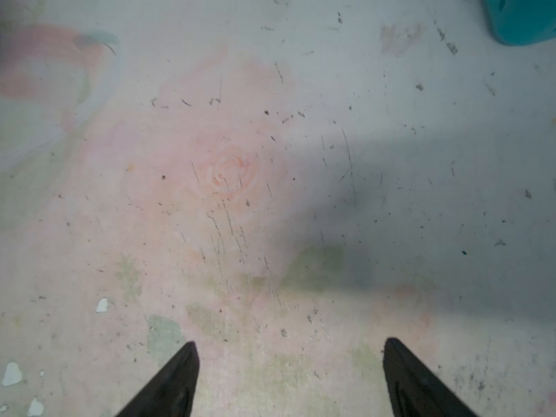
Operator: Give me the depth of the spot at 382,246.
[A] 90mm
[B] 150mm
Robot: [B] 150mm
Operator: Which of these two is further from the camera: the spot at 95,146, the spot at 443,249?
[A] the spot at 95,146
[B] the spot at 443,249
Robot: [A] the spot at 95,146
Operator: I want to know how far the spot at 449,51 is from the camera.
[A] 88mm
[B] 282mm
[C] 505mm
[D] 158mm
Robot: [D] 158mm
